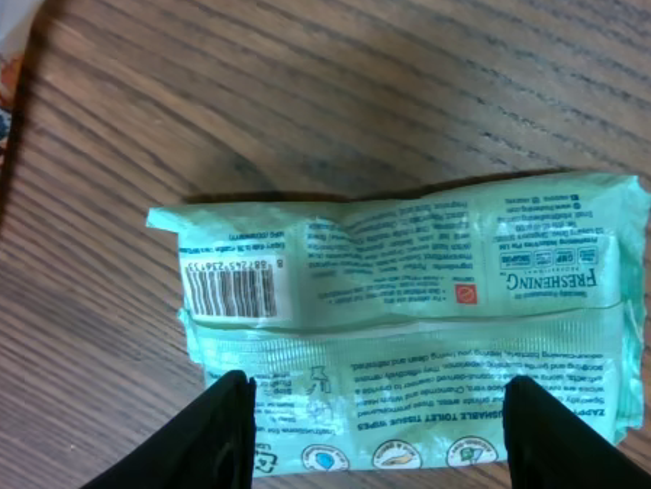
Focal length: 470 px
Query: In this frame rotated by 180 degrees, is the packet seen at [382, 305] to the right or left of the barcode?
Result: left
Query: Rotate this picture by 180°. Which side is the barcode on relative to the packet seen at [382, 305], right or left?
Result: right
